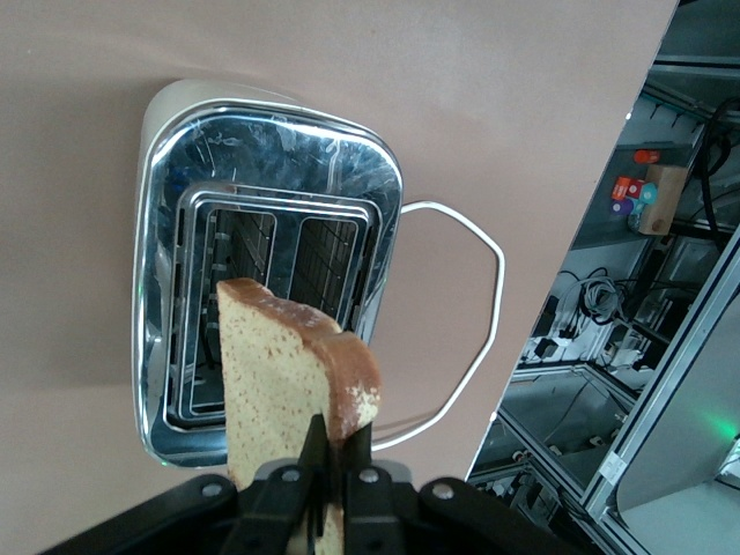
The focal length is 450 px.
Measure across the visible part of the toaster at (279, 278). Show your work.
Actual span ≈ 15.4 cm
Opposite edges: (134, 270), (384, 284)
Apparent span = √((384 - 134)² + (284 - 270)²) = 250 px
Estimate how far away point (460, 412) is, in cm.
71.5
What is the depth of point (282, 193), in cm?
24.9
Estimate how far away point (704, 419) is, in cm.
121.1
